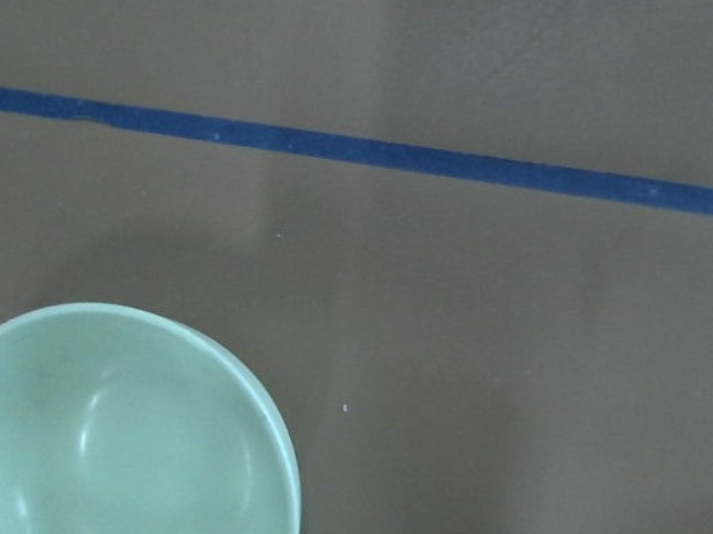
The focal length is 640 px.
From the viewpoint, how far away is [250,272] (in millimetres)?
260

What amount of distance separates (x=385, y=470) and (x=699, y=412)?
0.120 m

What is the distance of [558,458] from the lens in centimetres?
23.9

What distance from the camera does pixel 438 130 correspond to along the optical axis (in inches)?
9.75

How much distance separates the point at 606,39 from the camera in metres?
0.238

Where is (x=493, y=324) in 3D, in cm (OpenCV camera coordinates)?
(5.2, 2.2, 24.4)

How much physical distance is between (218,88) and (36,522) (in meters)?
0.187

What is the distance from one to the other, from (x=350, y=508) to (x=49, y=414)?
0.123 m

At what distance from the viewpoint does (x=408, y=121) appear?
0.819ft

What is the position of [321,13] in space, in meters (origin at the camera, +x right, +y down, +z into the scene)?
(-0.013, -0.099, 0.256)

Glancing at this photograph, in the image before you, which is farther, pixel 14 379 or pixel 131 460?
pixel 131 460

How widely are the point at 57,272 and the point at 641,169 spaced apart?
235 millimetres

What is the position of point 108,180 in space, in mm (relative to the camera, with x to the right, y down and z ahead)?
(-101, -35, 271)

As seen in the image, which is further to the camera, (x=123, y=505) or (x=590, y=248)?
(x=123, y=505)

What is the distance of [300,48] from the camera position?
257mm

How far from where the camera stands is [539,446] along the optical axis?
0.788 feet

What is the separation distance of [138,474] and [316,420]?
7.5 centimetres

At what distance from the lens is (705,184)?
231 mm

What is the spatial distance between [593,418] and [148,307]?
0.595ft

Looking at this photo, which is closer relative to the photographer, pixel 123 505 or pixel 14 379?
pixel 14 379

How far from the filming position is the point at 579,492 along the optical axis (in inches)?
9.34
